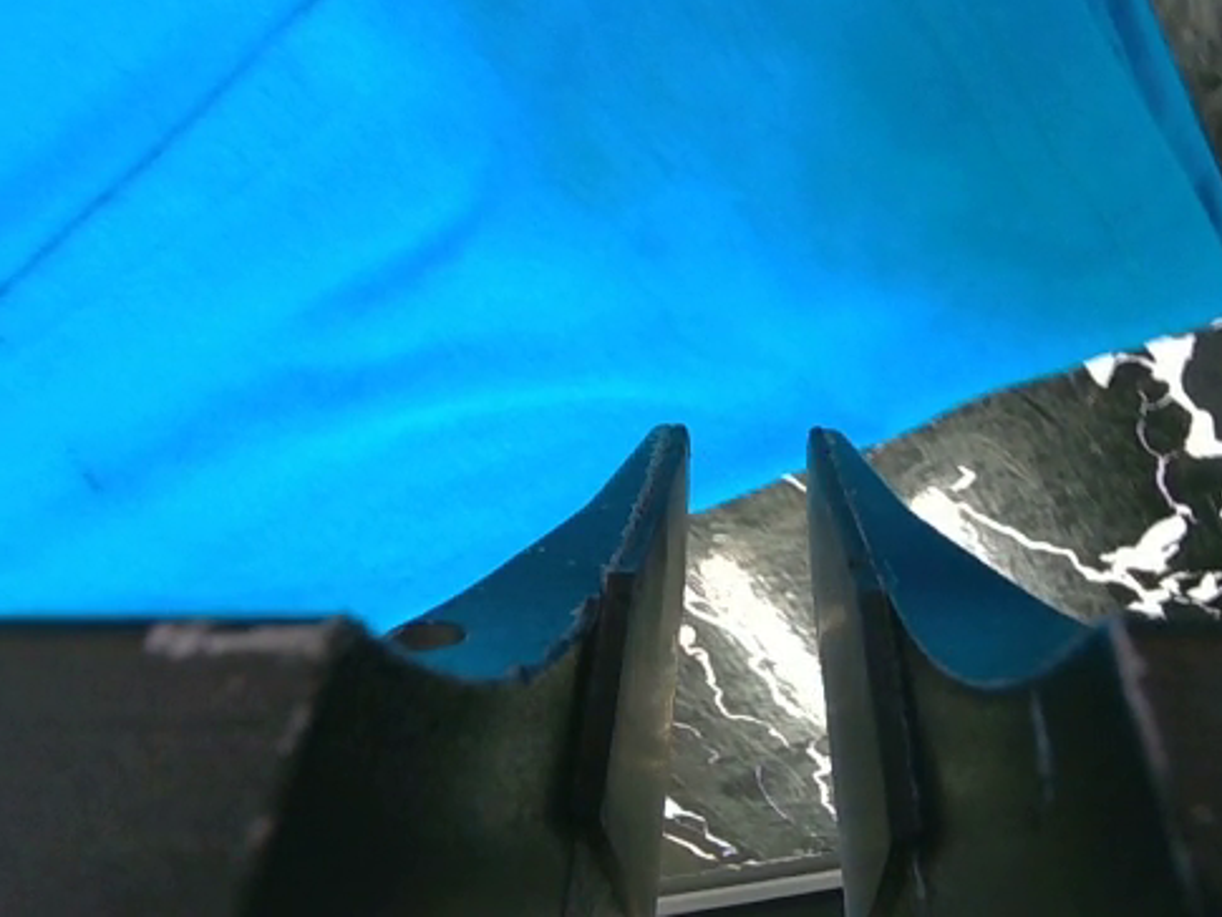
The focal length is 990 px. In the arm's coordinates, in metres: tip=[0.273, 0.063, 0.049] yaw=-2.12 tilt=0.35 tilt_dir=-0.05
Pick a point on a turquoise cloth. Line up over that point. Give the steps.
Turquoise cloth: at (462, 96)
Going straight down, the gripper lands at: (781, 319)
Gap right in the picture: about -0.055 m
Gap up in the picture: about 0.040 m
Picture right, in the arm's axes = (cos(yaw), sin(yaw)) = (cos(-2.12), sin(-2.12)) = (-0.522, -0.853)
Picture up, in the arm's axes = (-sin(yaw), cos(yaw)) = (0.853, -0.522)
Move = gap right * picture right + gap up * picture up = -0.055 * (-0.522, -0.853) + 0.040 * (0.853, -0.522) = (0.063, 0.026) m
Goal = tip + move = (0.273, 0.063) + (0.063, 0.026) = (0.336, 0.089) m
Length of the move = sqrt(0.063^2 + 0.026^2) = 0.068 m
Lined up before the move (within 0.02 m)? 0.068 >= 0.02, so no
